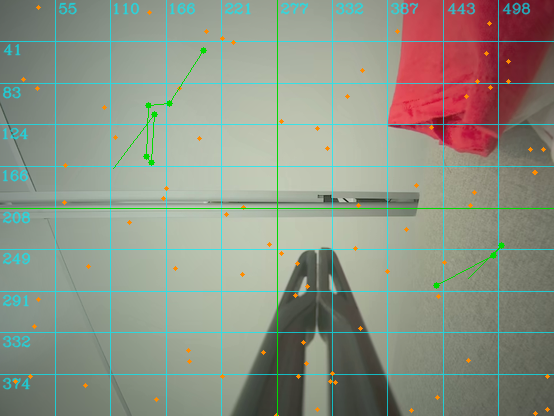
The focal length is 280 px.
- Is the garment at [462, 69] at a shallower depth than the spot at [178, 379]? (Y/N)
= Y
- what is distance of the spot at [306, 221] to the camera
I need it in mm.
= 768
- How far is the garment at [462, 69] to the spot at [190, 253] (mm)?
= 811
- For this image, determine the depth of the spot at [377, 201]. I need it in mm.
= 735
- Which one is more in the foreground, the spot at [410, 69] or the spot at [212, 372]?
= spot at [410, 69]
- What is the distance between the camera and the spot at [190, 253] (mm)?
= 844
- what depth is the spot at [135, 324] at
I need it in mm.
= 965
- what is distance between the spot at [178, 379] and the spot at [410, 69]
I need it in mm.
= 1203
